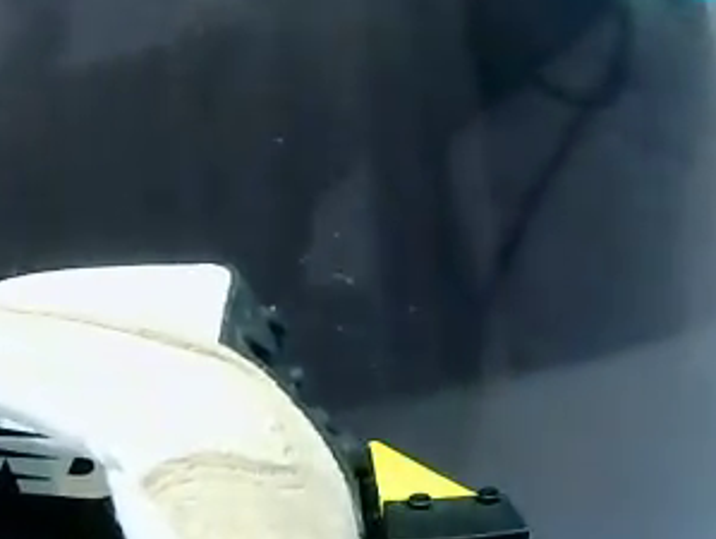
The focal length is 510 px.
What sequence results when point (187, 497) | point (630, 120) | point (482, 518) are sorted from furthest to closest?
point (630, 120), point (482, 518), point (187, 497)

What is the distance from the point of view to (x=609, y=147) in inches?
12.48

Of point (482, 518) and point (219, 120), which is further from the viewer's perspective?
point (219, 120)

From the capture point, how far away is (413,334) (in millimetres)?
256

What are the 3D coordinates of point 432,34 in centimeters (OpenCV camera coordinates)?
(4.5, -13.7, 27.1)

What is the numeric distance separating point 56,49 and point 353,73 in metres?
0.156

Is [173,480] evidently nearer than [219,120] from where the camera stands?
Yes

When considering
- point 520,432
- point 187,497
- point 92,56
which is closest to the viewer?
point 187,497

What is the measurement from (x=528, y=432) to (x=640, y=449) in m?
0.123

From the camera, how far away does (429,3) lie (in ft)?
0.892

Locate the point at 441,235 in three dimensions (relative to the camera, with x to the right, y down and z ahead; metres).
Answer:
(0.045, -0.018, 0.265)

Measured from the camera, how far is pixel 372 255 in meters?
0.251

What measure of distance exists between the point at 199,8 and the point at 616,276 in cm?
30.5

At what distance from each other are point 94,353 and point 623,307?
0.332 m

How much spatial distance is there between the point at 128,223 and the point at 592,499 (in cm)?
33.8

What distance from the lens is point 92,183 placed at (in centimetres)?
20.5

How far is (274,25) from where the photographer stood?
23.8 centimetres

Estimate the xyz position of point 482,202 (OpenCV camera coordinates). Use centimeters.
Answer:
(7.0, -3.7, 27.5)

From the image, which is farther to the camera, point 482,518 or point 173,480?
point 482,518

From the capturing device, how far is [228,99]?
229mm

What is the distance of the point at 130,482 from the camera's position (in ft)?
0.200

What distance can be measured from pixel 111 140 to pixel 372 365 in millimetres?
167

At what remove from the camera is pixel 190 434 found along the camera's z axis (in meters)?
0.067
